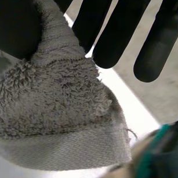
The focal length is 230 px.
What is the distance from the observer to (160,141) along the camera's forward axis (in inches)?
14.44

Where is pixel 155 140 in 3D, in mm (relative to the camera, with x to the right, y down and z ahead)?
(110, 86, 393)

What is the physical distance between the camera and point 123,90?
0.651 metres

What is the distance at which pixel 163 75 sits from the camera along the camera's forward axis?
0.650 m

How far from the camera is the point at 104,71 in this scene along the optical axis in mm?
639

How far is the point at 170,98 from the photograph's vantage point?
661mm

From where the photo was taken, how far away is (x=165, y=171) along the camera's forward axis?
0.284m

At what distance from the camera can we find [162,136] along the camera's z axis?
0.388 meters

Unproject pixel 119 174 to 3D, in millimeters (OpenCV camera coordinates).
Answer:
(40, 115, 316)

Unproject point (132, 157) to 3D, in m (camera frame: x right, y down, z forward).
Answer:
(0.070, 0.108, 0.374)

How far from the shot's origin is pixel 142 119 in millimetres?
622

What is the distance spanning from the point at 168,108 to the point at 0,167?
53.0cm

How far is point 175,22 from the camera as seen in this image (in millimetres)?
117
